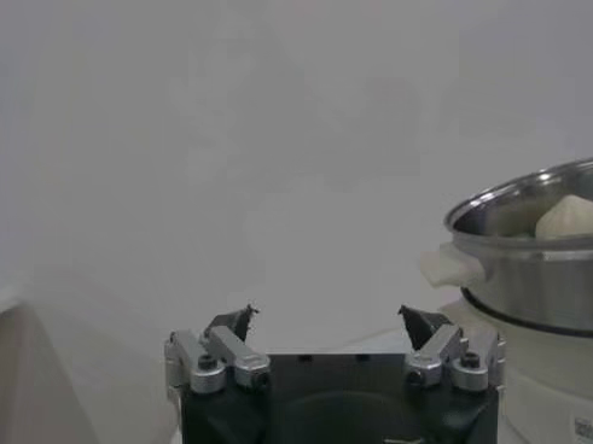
### Camera distance of the point at [440, 171]?
Options: 65 cm | 215 cm | 118 cm
65 cm

### How far from the camera would you say the point at [506, 267] is?
Options: 115 cm | 47 cm | 73 cm | 30 cm
30 cm

### If I'm looking through this camera, how far away is the point at [179, 267]?
Options: 19 cm | 67 cm | 36 cm
67 cm

### Determine the distance from the point at [440, 171] to the point at [506, 267].
Options: 24 cm | 38 cm | 61 cm | 97 cm
38 cm

